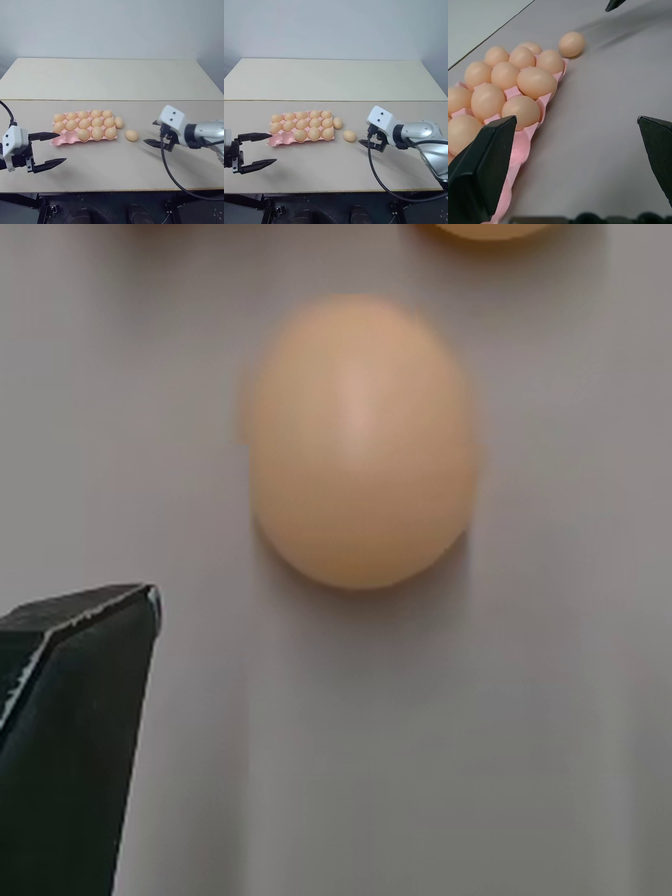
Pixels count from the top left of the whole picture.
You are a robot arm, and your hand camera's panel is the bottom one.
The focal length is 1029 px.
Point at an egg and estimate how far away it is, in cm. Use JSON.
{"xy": [359, 443], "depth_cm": 15.2}
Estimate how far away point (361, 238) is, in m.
0.195
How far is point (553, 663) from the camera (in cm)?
17.8
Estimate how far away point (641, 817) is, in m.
0.173
